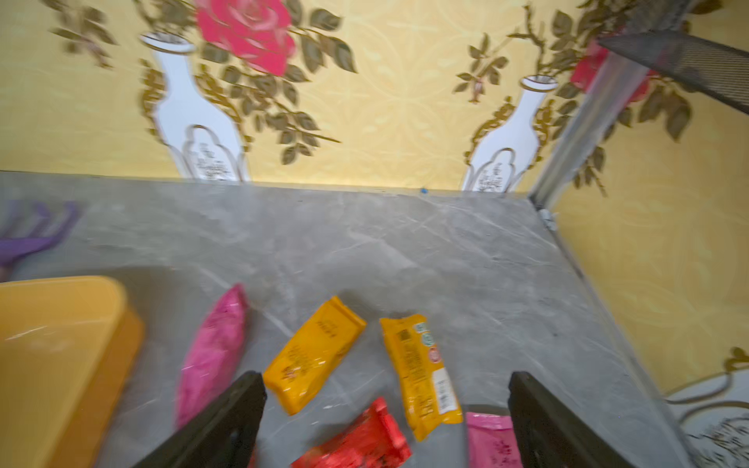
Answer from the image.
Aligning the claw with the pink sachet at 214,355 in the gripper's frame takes 165 millimetres to the left and 126 millimetres down.
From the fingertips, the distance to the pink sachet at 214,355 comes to 239 millimetres.
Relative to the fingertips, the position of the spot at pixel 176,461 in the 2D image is lower.
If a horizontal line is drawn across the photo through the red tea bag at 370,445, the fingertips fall above it.
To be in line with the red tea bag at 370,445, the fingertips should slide 11 millimetres to the left.
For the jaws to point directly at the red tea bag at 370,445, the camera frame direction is down.
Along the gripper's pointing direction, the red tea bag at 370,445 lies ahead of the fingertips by 70 millimetres.
